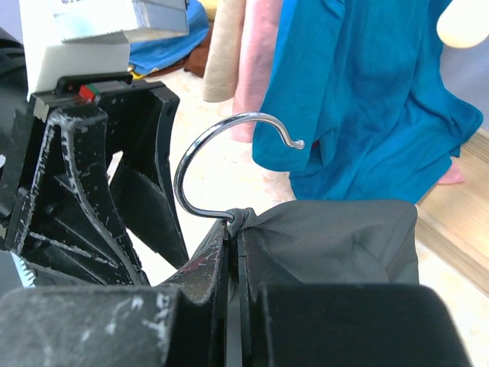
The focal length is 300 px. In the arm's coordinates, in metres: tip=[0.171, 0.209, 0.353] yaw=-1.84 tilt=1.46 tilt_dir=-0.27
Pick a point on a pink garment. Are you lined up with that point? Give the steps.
Pink garment: at (262, 17)
Spot straight below the gripper: (251, 330)
Gap right in the image ≈ 0.022 m
Gap up in the image ≈ 0.224 m
Image right, in the arm's axes = (cos(yaw), sin(yaw)) = (cos(-1.84), sin(-1.84)) = (-0.266, -0.964)
Image up, in the arm's axes = (-sin(yaw), cos(yaw)) = (0.964, -0.266)
Move = gap right * image right + gap up * image up = 0.022 * (-0.266, -0.964) + 0.224 * (0.964, -0.266) = (0.210, -0.081) m
Target = tip + move = (0.171, 0.209) + (0.210, -0.081) = (0.381, 0.128) m
Length of the move = sqrt(0.210^2 + (-0.081)^2) = 0.225 m
Lined up (within 0.02 m)? 0.225 >= 0.02, so no
